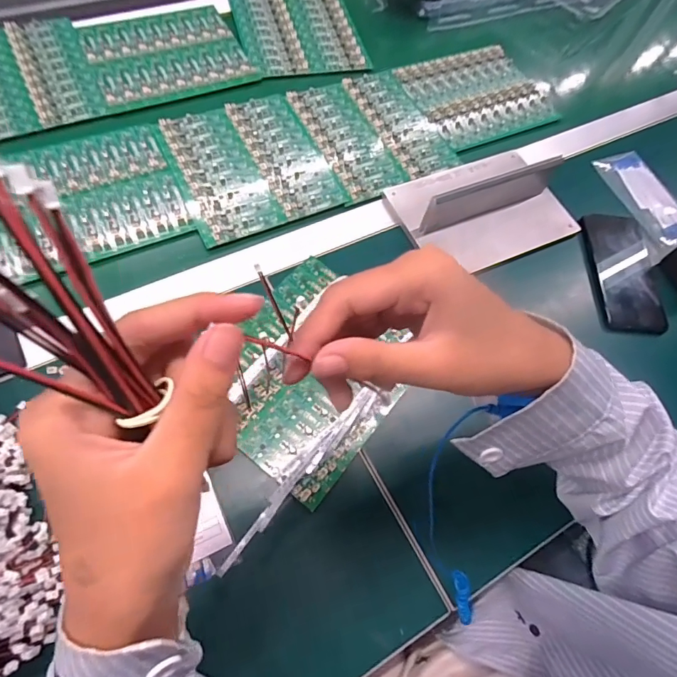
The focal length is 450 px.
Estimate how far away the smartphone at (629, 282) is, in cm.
50.9
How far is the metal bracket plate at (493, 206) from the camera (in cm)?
51.5
